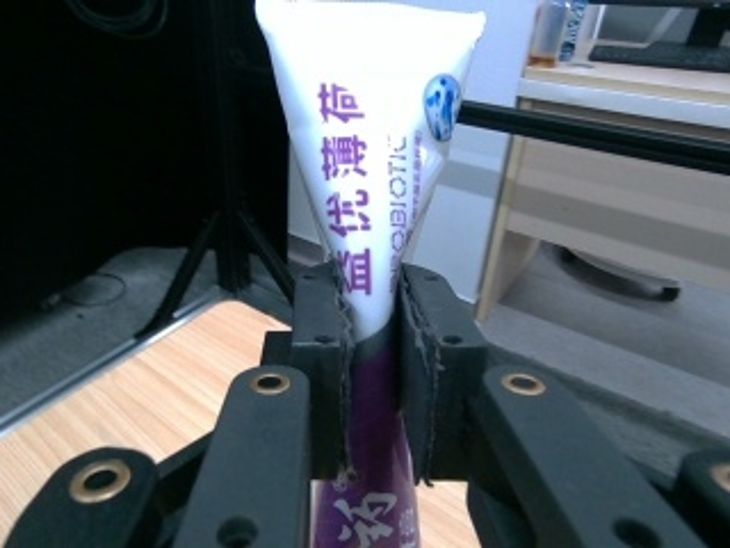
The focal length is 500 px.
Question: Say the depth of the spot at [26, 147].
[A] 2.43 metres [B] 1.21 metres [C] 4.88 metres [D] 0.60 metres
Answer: [B]

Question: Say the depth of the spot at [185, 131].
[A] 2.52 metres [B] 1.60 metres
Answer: [B]

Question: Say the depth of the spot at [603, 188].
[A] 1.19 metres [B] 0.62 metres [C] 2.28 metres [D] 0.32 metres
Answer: [A]

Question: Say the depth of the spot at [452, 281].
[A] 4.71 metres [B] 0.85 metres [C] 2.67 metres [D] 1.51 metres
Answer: [D]

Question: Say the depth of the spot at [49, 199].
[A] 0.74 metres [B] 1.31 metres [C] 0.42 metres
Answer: [B]

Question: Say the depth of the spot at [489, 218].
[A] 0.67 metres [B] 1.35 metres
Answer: [B]

